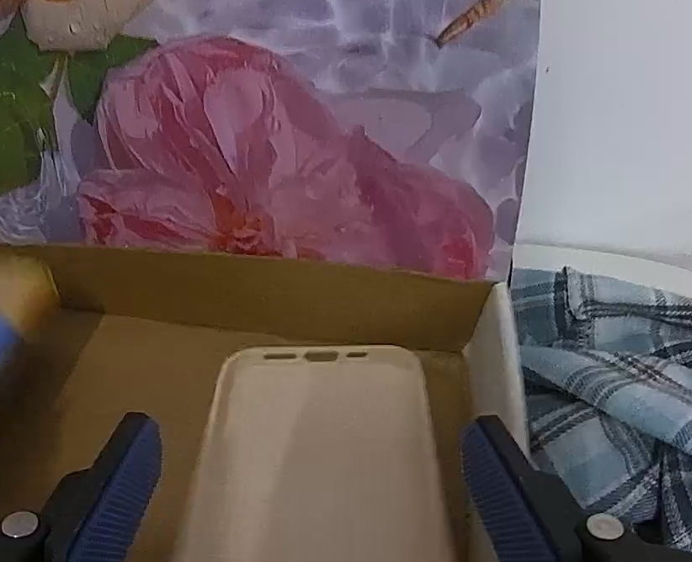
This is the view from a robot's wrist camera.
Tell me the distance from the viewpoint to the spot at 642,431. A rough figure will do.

0.15 m

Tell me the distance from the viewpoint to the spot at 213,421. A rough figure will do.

0.17 m

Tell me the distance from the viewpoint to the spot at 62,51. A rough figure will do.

0.18 m

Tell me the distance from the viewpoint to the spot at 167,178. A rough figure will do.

0.20 m

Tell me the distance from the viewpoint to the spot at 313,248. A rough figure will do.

0.20 m

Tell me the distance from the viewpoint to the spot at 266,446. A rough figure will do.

0.16 m

